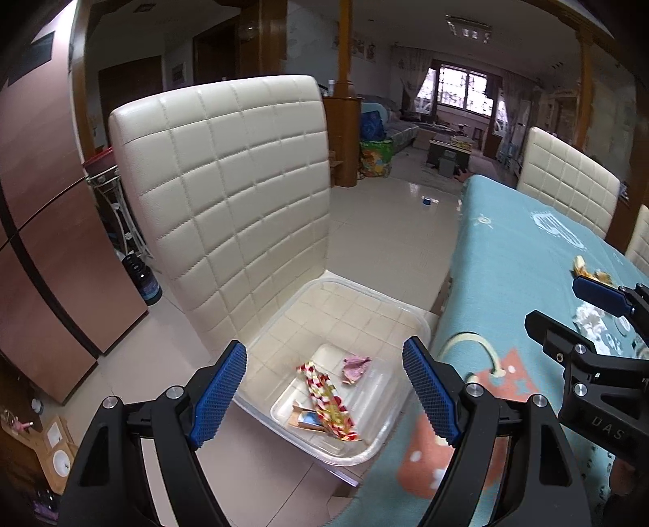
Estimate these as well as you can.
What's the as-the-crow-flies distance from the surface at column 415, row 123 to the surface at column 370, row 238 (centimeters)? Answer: 416.7 cm
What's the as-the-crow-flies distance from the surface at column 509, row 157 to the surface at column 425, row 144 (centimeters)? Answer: 200.9 cm
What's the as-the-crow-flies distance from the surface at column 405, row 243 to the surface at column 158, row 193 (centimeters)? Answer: 155.3 cm
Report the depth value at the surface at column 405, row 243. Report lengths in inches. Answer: 63.1 in
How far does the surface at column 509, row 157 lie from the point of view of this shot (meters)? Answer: 3.634 m
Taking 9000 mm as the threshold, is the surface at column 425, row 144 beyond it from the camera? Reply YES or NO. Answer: NO
